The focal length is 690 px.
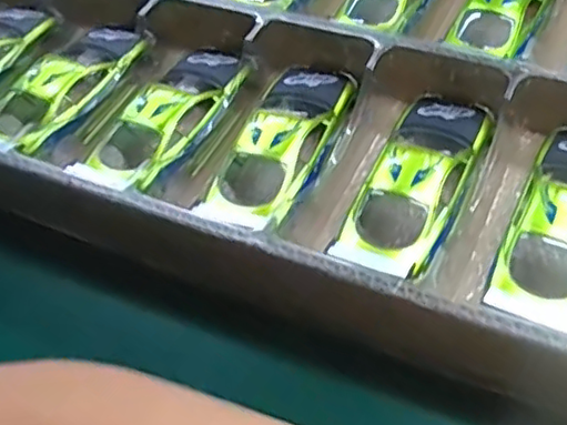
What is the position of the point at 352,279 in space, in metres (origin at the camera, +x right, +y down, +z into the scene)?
(0.031, 0.028, 0.302)

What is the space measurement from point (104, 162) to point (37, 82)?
7.0 centimetres

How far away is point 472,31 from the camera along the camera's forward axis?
0.418 m

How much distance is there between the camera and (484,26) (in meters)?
0.420

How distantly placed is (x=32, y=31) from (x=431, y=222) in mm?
319

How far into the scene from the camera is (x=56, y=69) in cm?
44.2

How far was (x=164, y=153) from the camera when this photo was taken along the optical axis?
400 mm

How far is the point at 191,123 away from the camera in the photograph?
0.411 m

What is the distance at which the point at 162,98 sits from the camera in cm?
41.4

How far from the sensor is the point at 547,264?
33.5 centimetres

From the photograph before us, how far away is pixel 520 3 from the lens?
40.3 cm

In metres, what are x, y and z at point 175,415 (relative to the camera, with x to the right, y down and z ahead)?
(-0.034, 0.068, 0.254)

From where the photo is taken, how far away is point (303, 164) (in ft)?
1.228

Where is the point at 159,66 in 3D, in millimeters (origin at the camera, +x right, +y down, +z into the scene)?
(-80, -99, 474)
